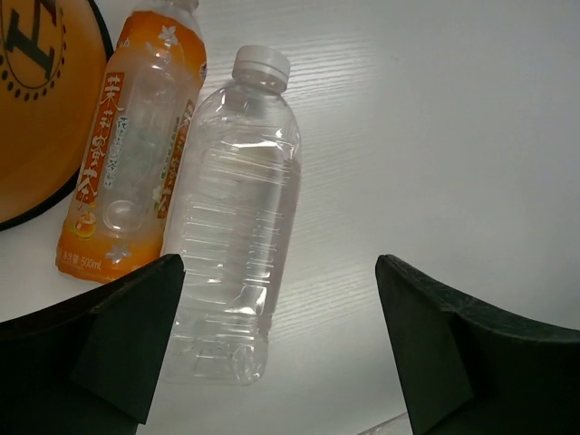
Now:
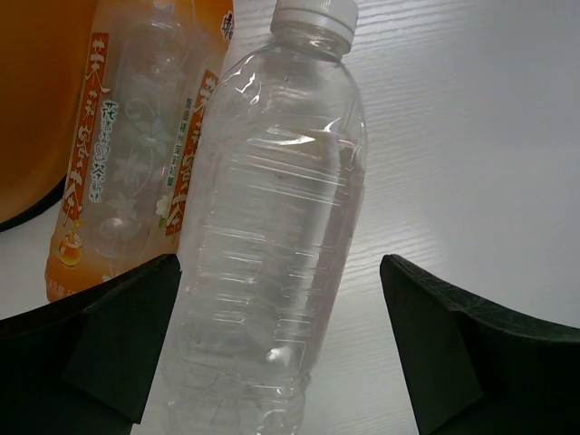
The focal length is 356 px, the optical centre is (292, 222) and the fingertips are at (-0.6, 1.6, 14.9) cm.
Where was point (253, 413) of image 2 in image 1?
[228, 348]
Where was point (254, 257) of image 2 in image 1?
[226, 225]
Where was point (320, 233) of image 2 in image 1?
[274, 204]
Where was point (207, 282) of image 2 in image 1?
[191, 245]
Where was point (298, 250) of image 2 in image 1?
[259, 217]
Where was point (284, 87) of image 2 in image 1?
[244, 110]
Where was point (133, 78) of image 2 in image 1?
[141, 101]
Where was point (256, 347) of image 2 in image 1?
[230, 293]
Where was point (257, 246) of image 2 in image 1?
[229, 216]
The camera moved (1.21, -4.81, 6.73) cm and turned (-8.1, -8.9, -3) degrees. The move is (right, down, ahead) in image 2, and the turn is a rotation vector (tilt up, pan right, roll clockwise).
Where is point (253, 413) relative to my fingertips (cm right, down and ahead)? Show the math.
In image 1: (228, 348)
Lens distortion: small
Without the rotation = (228, 348) rotated by (8.1, 8.9, 3) degrees = (281, 290)
Shift in y = 290 − 413 = -123 px
Pixels from centre = 290 − 222 = 68 px
Depth = (focal length × move down − pixels from centre × move ahead) ÷ shift = (356 × (-4.81) − 68 × 6.73) ÷ (-123) = (-1712.36 − 457.64) ÷ (-123) = -2170 ÷ (-123) = 17.6 cm
Right of the camera = (x − centre x) × depth ÷ focal length = (253 − 292) × 17.6 ÷ 356 = -1.9 cm
Down from the camera = (y − centre y) × depth ÷ focal length = (413 − 222) × 17.6 ÷ 356 = 9.4 cm
Offset = (right, down, depth) − fingertips = (-1.9, 9.4, 17.6) − (-0.6, 1.6, 14.9) = (-1.3, 7.8, 2.7) cm
Between the fingers? no
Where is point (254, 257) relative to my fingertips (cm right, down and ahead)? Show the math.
In image 1: (226, 225)
Lens distortion: small
Without the rotation = (226, 225) rotated by (8.1, 8.9, 3) degrees = (283, 173)
Shift in y = 173 − 257 = -84 px
Pixels from centre = 173 − 222 = -49 px
Depth = (focal length × move down − pixels from centre × move ahead) ÷ shift = (356 × (-4.81) − (-49) × 6.73) ÷ (-84) = (-1712.36 − (-329.77)) ÷ (-84) = -1382.59 ÷ (-84) = 16.5 cm
Right of the camera = (x − centre x) × depth ÷ focal length = (254 − 292) × 16.5 ÷ 356 = -1.8 cm
Down from the camera = (y − centre y) × depth ÷ focal length = (257 − 222) × 16.5 ÷ 356 = 1.6 cm
Offset = (right, down, depth) − fingertips = (-1.8, 1.6, 16.5) − (-0.6, 1.6, 14.9) = (-1.2, 0.0, 1.6) cm
Between the fingers? maybe
